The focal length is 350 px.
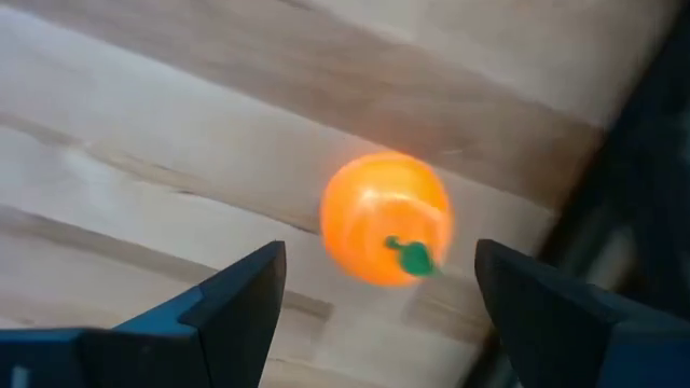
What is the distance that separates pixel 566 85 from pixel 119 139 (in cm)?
21.2

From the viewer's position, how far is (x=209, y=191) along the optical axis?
6.76 inches

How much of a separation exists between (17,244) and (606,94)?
29.9cm

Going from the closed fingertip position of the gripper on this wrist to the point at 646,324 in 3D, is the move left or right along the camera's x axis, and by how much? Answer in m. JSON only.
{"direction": "right", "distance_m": 0.039}

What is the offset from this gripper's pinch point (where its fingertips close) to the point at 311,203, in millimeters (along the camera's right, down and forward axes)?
(-30, -15, 67)

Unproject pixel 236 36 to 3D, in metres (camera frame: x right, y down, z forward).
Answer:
(-0.049, -0.070, 0.152)

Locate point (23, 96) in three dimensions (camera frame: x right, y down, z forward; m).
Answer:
(-0.146, -0.045, 0.155)

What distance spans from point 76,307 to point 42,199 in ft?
0.197

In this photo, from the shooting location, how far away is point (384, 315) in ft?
0.652

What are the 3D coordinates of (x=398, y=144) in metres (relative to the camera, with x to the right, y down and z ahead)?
(0.023, -0.025, 0.170)

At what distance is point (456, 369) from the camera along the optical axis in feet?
0.691

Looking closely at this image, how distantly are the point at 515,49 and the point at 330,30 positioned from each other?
8.5 centimetres

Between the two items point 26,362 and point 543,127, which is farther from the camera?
point 543,127

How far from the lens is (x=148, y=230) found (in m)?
0.176

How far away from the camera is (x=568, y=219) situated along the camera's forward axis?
0.182m

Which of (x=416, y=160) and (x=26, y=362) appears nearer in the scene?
(x=26, y=362)

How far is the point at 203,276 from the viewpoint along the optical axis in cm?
18.4

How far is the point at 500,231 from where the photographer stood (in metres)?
0.187

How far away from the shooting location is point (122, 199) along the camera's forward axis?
0.171 meters

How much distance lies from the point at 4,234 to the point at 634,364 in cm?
24.5

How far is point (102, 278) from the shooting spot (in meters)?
0.181

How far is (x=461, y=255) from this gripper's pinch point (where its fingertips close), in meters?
0.096

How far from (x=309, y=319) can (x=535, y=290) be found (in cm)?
14.4

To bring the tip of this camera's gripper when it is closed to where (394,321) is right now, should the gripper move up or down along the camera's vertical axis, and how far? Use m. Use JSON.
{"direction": "down", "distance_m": 0.053}

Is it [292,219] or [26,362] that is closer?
[26,362]
